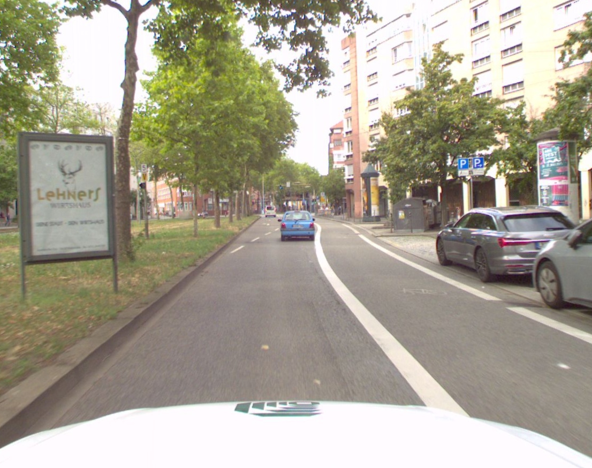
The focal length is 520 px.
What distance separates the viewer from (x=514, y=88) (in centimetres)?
3887

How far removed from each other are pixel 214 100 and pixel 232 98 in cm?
160

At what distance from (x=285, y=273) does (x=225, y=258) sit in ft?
13.6

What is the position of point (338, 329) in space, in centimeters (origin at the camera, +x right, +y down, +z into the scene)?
(51, 116, 660)

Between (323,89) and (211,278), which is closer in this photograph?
(211,278)

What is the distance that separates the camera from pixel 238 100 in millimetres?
22572

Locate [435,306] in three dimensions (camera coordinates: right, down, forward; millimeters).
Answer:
(2114, 1070, 8091)

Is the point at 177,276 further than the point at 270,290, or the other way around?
the point at 177,276

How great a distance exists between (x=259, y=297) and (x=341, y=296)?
1.38m

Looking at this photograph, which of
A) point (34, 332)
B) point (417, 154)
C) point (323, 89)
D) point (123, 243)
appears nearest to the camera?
point (34, 332)

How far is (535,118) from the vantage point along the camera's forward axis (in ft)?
99.5

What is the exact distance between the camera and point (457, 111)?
79.7 ft

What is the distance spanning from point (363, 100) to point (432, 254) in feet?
144

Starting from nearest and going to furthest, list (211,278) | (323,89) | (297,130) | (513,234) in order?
(513,234) → (211,278) → (323,89) → (297,130)

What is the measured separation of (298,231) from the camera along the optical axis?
916 inches

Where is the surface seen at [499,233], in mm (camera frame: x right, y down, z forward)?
(3808, -36, 9974)

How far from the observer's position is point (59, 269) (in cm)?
1151

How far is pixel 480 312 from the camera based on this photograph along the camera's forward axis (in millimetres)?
7526

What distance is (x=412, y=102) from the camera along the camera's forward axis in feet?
81.9

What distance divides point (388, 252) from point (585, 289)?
10491 mm

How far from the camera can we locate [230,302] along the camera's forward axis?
841 centimetres

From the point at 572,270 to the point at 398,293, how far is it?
281cm

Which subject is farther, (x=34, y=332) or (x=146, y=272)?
(x=146, y=272)
